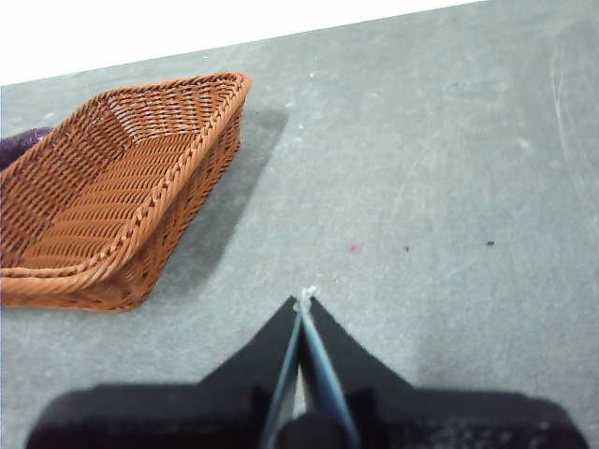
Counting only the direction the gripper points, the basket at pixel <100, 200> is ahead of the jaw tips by 26.9 cm.
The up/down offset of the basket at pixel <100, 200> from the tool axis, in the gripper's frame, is 5.4 cm down.
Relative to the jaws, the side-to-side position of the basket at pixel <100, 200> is 19.6 cm to the left.
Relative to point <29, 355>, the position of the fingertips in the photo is higher.
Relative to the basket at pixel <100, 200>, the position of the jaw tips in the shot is lower.
